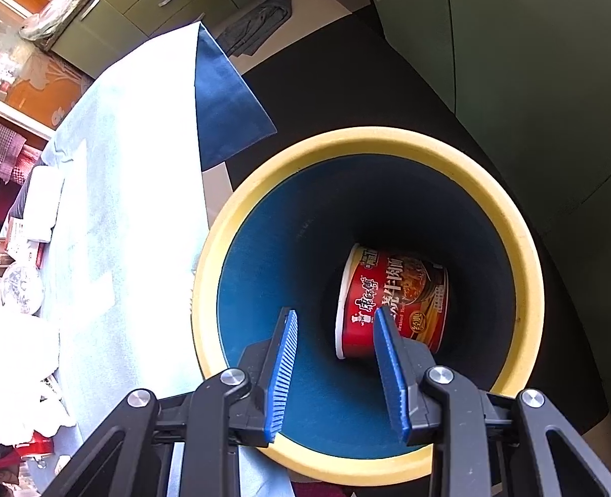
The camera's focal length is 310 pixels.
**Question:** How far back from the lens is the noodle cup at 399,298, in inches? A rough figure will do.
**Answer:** Its depth is about 10 in.

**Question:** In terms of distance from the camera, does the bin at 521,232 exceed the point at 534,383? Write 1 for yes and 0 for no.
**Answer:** 0

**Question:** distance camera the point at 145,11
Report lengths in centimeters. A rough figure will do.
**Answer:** Close to 111 cm.

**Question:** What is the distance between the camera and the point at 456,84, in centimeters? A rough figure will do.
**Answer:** I'd say 61 cm.

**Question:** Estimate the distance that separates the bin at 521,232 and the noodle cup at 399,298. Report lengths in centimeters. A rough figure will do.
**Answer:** Around 14 cm, point to point.

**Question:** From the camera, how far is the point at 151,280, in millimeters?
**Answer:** Depth: 202 mm.

